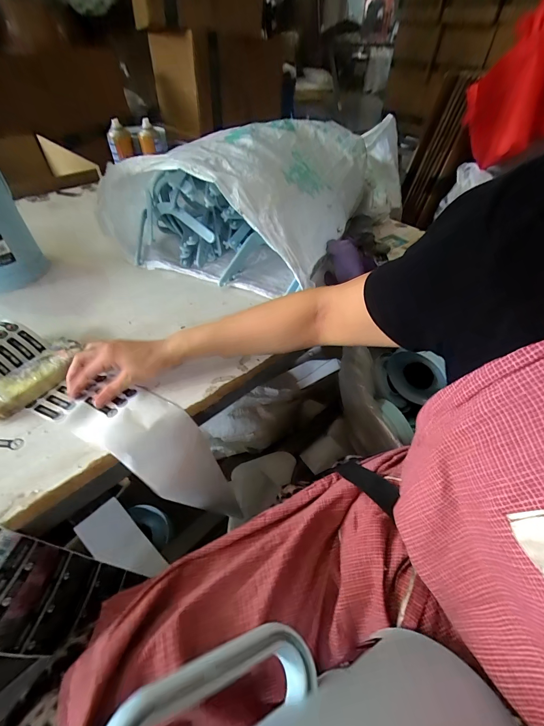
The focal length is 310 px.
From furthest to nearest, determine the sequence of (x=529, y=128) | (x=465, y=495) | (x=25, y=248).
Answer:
(x=529, y=128)
(x=25, y=248)
(x=465, y=495)

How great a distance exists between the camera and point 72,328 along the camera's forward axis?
0.542 metres

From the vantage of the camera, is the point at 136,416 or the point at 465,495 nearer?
the point at 465,495

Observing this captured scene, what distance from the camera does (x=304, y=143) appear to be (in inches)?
25.13

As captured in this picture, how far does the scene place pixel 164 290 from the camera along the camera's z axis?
2.087 ft

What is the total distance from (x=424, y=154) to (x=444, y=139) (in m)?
0.080

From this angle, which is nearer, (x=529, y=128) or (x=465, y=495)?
(x=465, y=495)

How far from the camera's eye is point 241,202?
19.12 inches

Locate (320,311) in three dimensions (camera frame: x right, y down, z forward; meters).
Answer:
(0.065, -0.068, 0.417)

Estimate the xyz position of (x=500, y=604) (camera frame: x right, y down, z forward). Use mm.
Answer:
(166, 175, 228)

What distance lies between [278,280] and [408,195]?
1131mm

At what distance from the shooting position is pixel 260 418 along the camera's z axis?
2.554ft

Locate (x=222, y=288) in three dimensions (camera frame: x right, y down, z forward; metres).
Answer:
(-0.099, -0.149, 0.625)

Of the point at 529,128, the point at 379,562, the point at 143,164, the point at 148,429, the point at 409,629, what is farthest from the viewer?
the point at 529,128

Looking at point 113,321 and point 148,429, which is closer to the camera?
point 148,429

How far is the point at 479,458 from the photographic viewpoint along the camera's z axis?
20.2 centimetres

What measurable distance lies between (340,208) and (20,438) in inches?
26.22

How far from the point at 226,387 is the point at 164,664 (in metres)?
0.303

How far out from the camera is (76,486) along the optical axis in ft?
1.227

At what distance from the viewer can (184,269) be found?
66.1 cm

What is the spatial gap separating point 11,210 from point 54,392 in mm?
392

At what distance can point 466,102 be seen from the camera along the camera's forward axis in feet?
3.896

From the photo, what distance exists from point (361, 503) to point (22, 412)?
46.6 cm
